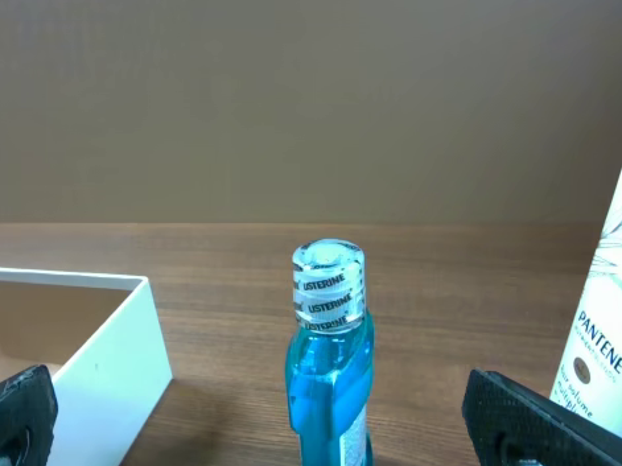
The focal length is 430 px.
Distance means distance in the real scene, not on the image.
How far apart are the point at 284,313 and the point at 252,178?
0.24 m

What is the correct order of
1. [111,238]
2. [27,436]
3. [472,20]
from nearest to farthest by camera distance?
1. [27,436]
2. [472,20]
3. [111,238]

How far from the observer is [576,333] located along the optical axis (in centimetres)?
19.2

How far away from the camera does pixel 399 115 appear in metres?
0.55

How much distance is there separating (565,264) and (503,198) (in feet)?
0.38

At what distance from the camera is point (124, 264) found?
0.55m

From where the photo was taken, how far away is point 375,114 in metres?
0.55

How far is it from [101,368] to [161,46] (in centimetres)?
44.1

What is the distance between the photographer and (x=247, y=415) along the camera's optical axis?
0.32 m

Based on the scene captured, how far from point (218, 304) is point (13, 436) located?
392mm

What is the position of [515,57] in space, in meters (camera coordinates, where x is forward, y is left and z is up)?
(0.504, -0.230, 0.199)

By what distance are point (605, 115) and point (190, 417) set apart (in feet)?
1.81

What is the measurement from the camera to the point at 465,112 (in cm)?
53.7

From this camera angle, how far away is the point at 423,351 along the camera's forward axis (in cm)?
38.3

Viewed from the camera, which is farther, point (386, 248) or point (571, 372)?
point (386, 248)

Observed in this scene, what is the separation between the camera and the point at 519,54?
0.50m

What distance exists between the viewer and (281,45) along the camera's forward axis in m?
0.52

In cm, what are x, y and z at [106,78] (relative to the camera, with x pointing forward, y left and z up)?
(56.9, 28.5, 21.5)

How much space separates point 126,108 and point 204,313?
333 millimetres

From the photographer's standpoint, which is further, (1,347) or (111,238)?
(111,238)

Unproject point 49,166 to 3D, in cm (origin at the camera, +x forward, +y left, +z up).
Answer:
(64.4, 41.7, 10.6)

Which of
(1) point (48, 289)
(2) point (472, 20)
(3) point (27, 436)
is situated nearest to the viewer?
(3) point (27, 436)
